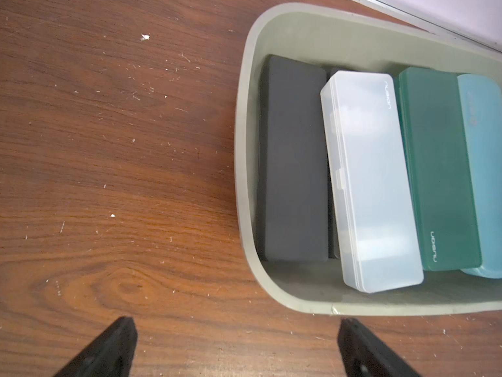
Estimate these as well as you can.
Counting only the direction the gripper points, the grey-green storage box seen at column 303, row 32 is ahead of the jaw tips by twenty centimetres.
To be in line with the grey-green storage box, the fingertips should slide seven centimetres right.
With respect to the gripper tips, the lateral displacement of the blue case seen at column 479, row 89 is thirty centimetres right.
